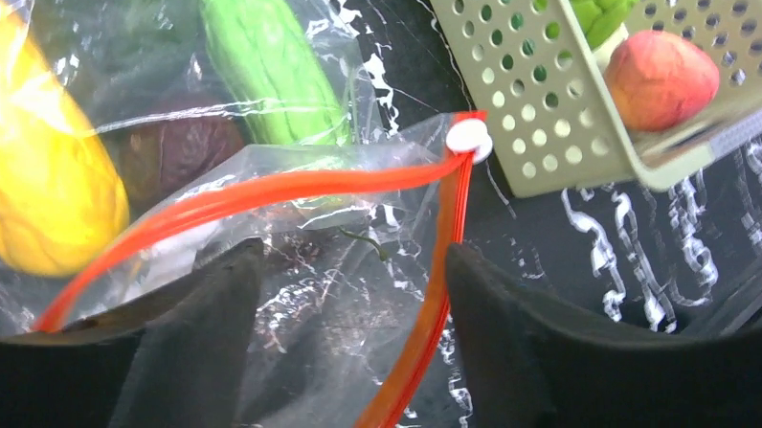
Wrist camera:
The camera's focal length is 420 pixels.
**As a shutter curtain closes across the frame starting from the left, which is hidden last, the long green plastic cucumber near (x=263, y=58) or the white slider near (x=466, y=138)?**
the white slider

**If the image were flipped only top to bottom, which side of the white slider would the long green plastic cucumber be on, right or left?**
left

